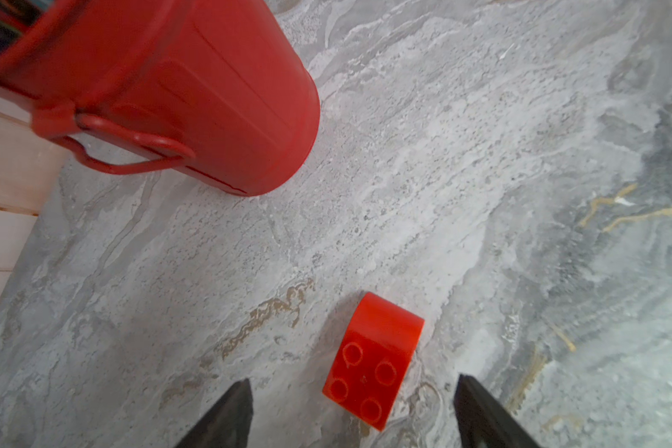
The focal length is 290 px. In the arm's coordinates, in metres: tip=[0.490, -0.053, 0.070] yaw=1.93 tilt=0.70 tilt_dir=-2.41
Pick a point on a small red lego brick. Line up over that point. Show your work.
Small red lego brick: at (372, 360)
Spot straight below the gripper: (376, 362)
Gap right in the picture ≈ -0.002 m
Gap up in the picture ≈ 0.000 m
Picture right, in the arm's axes = (cos(yaw), sin(yaw)) = (cos(1.93), sin(1.93)) = (-0.352, 0.936)
Picture up, in the arm's axes = (-sin(yaw), cos(yaw)) = (-0.936, -0.352)
Move = gap right * picture right + gap up * picture up = -0.002 * (-0.352, 0.936) + 0.000 * (-0.936, -0.352) = (0.001, -0.002) m
Goal = tip + move = (0.490, -0.053) + (0.001, -0.002) = (0.491, -0.055) m
Distance to move = sqrt(0.001^2 + (-0.002)^2) = 0.002 m
Lined up to begin with (within 0.02 m)? 0.002 < 0.02, so yes
